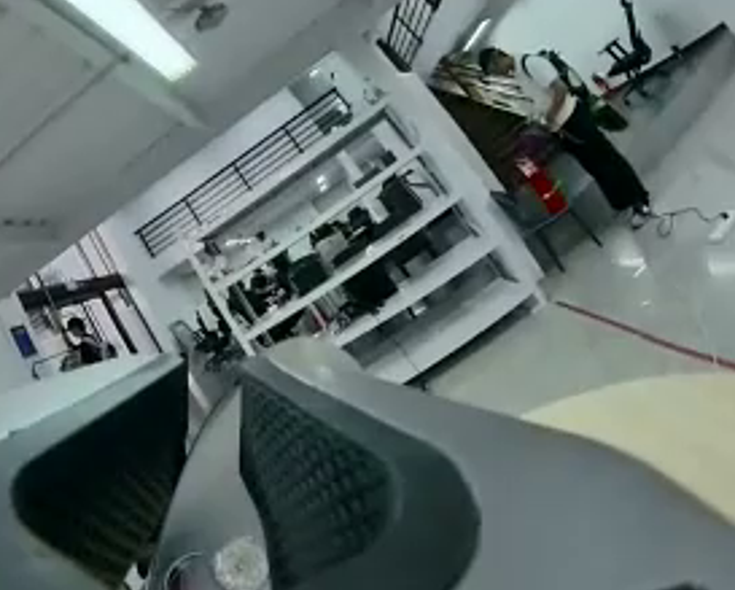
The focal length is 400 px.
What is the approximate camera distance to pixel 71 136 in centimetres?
214.3

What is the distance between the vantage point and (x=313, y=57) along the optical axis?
3.158 meters

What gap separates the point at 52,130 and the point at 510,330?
11.364 feet

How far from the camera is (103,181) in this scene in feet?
10.275

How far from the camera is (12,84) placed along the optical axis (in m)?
1.344

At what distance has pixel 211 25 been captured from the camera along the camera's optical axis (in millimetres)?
1601

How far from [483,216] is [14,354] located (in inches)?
220.83

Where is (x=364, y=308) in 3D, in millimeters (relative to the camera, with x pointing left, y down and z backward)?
(21, 109, -3480)

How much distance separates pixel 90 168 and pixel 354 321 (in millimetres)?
2504

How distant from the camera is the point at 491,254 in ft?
11.787

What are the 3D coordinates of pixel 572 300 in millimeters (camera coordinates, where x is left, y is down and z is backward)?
(-1368, 89, -2899)

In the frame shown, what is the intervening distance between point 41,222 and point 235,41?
2524mm

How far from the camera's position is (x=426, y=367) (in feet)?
10.244

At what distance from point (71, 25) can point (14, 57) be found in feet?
1.448

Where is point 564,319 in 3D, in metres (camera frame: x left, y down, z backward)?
(-1.250, 0.197, -2.781)

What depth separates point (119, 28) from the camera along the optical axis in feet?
3.937

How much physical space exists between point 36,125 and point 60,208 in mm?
1539

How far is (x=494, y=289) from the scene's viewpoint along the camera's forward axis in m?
3.500
